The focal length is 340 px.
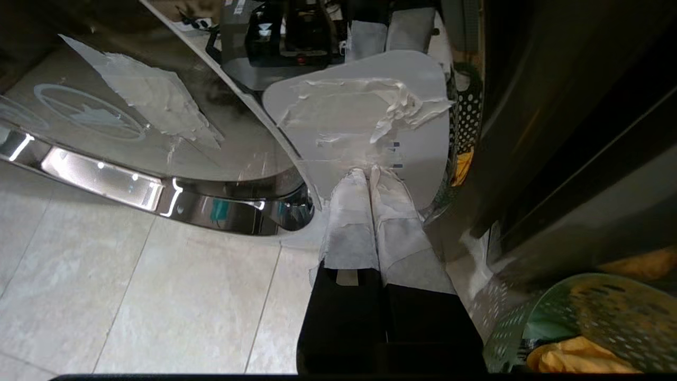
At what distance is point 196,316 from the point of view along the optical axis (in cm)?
72.9

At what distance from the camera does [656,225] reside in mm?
244

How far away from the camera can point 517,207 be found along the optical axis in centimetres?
40.2

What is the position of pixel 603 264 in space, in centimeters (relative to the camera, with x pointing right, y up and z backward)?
(26.9, -7.5, -34.2)

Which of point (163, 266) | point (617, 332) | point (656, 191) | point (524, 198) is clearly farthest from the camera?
point (163, 266)

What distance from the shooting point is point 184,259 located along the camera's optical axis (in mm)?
782

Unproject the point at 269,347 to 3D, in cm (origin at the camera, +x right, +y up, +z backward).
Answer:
(-13.8, -31.4, -67.7)

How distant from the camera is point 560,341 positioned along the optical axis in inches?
22.16

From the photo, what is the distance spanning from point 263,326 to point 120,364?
13.05 inches

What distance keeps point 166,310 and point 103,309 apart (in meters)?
0.17

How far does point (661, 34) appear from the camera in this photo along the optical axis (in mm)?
154

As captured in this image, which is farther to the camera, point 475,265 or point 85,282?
point 85,282

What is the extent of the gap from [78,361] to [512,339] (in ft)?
2.90

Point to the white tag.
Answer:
[360, 106]

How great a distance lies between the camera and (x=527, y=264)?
473 millimetres

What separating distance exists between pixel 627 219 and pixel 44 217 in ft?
3.92

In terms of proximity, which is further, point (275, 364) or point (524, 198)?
point (275, 364)

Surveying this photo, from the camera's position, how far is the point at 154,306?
2.480 feet
